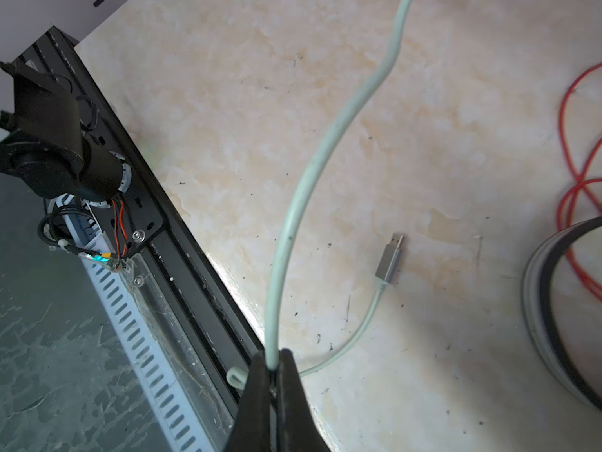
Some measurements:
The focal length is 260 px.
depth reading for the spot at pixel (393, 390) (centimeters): 26.8
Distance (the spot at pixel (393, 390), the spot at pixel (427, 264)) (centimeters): 11.8
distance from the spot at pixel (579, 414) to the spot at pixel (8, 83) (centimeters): 52.8
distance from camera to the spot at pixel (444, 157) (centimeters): 30.3
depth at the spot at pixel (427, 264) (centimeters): 28.5
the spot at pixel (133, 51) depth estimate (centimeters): 36.6
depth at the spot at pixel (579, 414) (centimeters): 25.6
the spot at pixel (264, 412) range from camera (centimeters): 6.7
